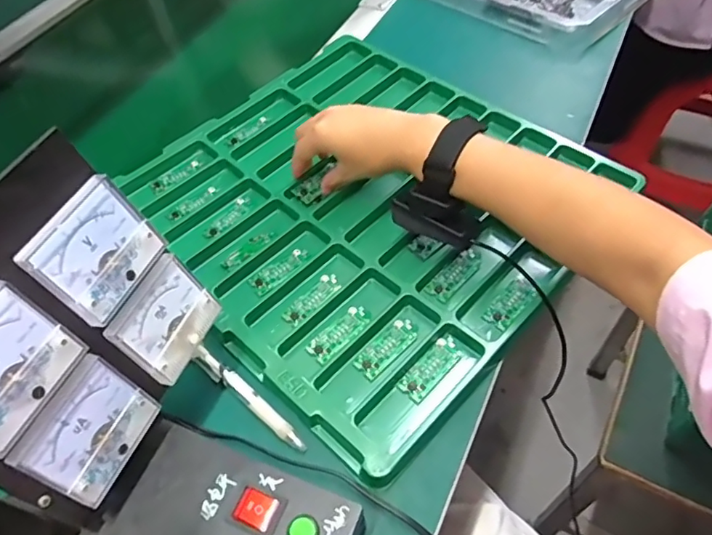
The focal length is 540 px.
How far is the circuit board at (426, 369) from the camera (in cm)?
41.5
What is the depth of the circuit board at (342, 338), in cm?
43.8
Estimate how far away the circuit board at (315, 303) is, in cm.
46.1
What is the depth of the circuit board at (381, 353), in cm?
42.9
